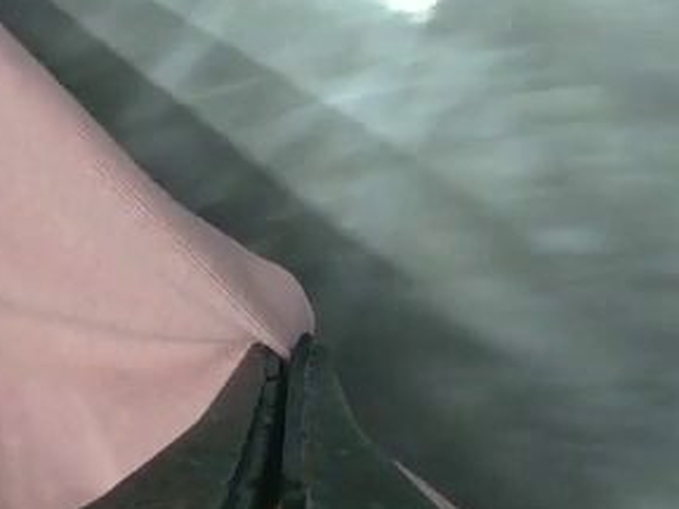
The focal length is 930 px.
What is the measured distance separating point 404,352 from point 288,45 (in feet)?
0.20

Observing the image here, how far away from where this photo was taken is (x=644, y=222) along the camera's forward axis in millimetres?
165

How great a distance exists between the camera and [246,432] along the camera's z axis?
0.10m

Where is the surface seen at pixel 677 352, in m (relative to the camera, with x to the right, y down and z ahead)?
(0.061, 0.018, 0.169)

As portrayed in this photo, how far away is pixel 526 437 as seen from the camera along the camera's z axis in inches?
7.03

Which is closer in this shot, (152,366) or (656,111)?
(656,111)

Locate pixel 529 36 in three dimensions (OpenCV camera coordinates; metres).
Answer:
(0.033, -0.038, 0.162)

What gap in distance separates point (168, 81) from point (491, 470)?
98 mm

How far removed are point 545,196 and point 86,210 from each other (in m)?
0.09

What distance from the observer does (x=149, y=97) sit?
7.12 inches

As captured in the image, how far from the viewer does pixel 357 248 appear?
0.584 feet

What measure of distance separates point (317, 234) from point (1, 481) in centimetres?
9.2

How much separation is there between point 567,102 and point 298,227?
5.5 centimetres

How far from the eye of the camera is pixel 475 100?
0.548 feet

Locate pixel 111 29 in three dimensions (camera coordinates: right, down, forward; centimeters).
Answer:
(-4.4, -4.4, 18.0)

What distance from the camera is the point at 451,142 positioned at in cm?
16.9

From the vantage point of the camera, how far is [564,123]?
16.4cm

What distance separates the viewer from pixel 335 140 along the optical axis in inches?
6.86

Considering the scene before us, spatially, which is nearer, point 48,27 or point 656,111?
point 656,111

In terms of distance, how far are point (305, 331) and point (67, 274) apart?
0.05m
